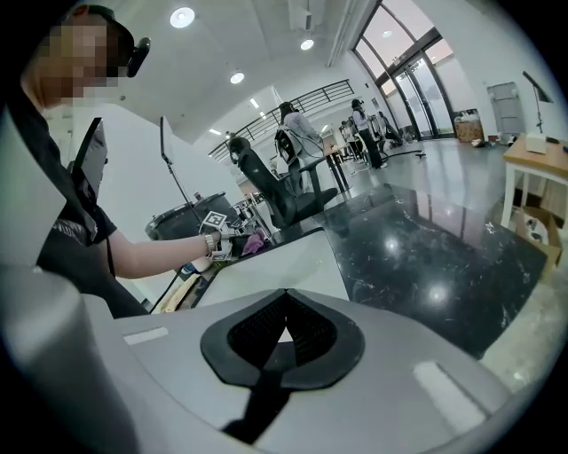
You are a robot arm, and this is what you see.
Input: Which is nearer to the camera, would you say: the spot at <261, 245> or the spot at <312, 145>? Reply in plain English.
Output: Going with the spot at <261, 245>.
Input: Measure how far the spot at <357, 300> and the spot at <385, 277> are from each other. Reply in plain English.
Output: Just about 54 mm.
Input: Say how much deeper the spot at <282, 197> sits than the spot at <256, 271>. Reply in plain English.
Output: Around 575 mm deeper.
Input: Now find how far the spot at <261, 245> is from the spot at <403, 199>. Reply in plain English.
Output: Close to 472 mm.
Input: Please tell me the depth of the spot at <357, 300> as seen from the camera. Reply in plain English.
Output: 158 mm.
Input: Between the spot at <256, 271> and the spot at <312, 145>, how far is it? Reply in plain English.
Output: ~1497 mm
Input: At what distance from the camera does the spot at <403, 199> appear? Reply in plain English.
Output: Somewhere near 285 mm.
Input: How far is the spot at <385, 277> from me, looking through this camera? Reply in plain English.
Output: The depth is 161 mm.
